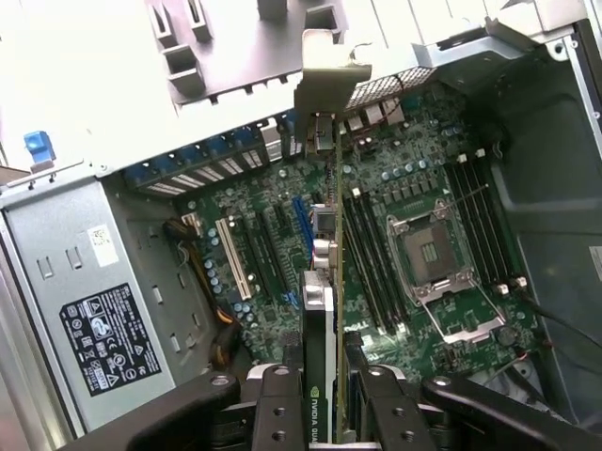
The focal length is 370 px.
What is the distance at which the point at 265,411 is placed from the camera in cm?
8.4

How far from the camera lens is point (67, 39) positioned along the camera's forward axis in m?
0.399

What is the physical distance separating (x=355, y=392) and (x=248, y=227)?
290 mm

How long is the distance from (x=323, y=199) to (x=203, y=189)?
0.125 metres

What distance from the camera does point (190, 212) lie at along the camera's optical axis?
38.7 cm

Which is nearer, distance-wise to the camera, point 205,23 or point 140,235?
point 140,235

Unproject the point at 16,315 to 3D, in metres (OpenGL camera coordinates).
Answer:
(-0.316, -0.095, -0.408)

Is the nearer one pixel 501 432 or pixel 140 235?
pixel 501 432

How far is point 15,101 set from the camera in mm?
398

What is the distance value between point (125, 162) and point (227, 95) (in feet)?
0.656

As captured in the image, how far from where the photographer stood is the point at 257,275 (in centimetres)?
38.9

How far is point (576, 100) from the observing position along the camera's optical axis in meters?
0.254

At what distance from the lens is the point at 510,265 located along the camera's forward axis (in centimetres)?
39.4

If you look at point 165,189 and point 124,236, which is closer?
point 124,236

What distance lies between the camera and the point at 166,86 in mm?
403

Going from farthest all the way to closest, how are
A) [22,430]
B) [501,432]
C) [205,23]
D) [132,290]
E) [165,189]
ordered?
[22,430], [205,23], [165,189], [132,290], [501,432]

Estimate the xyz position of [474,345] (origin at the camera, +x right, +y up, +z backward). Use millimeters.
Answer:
(189, -125, -398)

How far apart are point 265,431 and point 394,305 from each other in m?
0.337

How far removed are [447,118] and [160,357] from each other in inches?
13.96

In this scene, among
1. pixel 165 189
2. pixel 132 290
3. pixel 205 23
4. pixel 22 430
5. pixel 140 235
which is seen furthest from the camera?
pixel 22 430

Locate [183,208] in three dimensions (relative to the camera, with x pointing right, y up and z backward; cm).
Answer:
(-12.1, 2.3, -38.7)

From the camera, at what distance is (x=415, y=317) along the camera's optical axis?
39.5 cm
